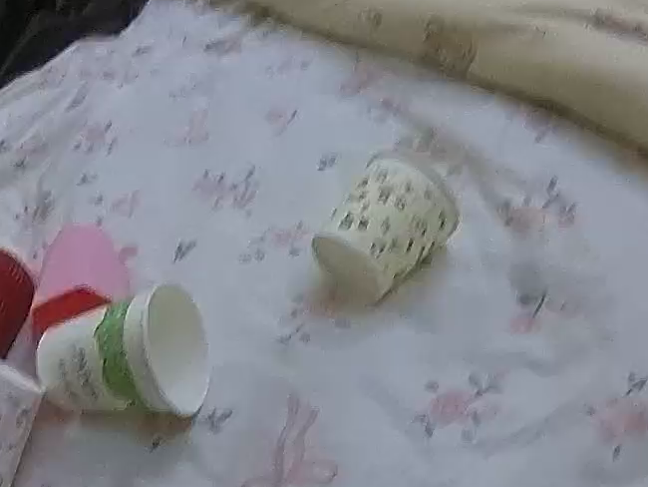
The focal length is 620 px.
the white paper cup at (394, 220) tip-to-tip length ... 9.3 centimetres
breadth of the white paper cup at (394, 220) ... 6.1 centimetres
